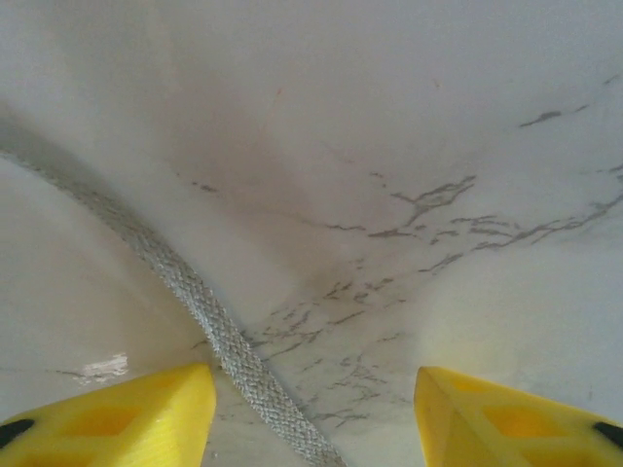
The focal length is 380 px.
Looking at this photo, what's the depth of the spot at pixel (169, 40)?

The camera is 68 millimetres from the spot at pixel (169, 40).

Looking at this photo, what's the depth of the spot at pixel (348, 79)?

The camera is 73 millimetres from the spot at pixel (348, 79).

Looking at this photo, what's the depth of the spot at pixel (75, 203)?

The camera is 76 millimetres from the spot at pixel (75, 203).

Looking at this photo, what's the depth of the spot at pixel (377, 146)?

The camera is 78 millimetres from the spot at pixel (377, 146).

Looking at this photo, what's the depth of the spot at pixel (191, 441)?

The camera is 80 millimetres from the spot at pixel (191, 441).

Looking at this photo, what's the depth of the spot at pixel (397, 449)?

The camera is 105 millimetres from the spot at pixel (397, 449).

